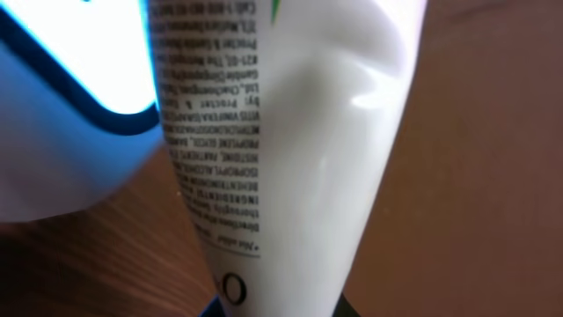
Give me the depth of the point at (464, 156). Give it in inches.
Answer: about 9.2 inches
Give me the depth of the point at (296, 253). Give it in inches.
Answer: about 2.4 inches
Give me the depth of the point at (551, 209). Give it in inches.
Answer: about 9.8 inches
Give me the depth of the point at (428, 191). Give it in inches.
Answer: about 10.6 inches
Give me the depth of the point at (438, 252). Give it in inches.
Answer: about 13.3 inches
Give me the depth of the point at (464, 171). Give it in inches.
Answer: about 9.6 inches
